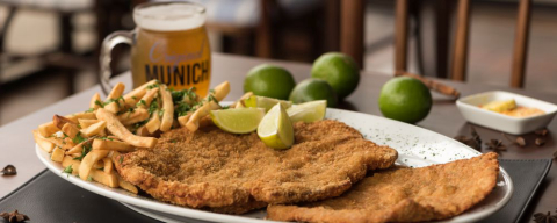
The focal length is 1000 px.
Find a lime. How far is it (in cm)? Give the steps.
Location: (405, 100)
Edges: (380, 95), (431, 105)
Size in the image = sqrt((431 - 380)^2 + (105 - 95)^2) = 52 px
True size: about 5.4 cm
Depth = focal length * true size / size in the image = 1000 * 5.4 / 52 = 103.8 cm
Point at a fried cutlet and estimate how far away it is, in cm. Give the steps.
Location: (253, 166)
Edges: (121, 173), (397, 155)
Size in the image = sqrt((397 - 121)^2 + (173 - 155)^2) = 277 px
True size: about 23.4 cm
Depth = focal length * true size / size in the image = 1000 * 23.4 / 277 = 84.5 cm
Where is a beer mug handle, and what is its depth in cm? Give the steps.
Location: (108, 56)
Edges: (102, 91), (118, 31)
Size in the image = sqrt((118 - 102)^2 + (91 - 31)^2) = 62 px
True size: about 6.8 cm
Depth = focal length * true size / size in the image = 1000 * 6.8 / 62 = 109.7 cm
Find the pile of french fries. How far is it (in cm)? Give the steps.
Location: (123, 127)
Edges: (49, 152), (248, 94)
Size in the image = sqrt((248 - 49)^2 + (152 - 94)^2) = 207 px
True size: about 18.6 cm
Depth = focal length * true size / size in the image = 1000 * 18.6 / 207 = 89.9 cm
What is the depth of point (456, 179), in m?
0.813
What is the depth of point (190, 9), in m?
1.117
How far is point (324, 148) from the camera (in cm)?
90.1
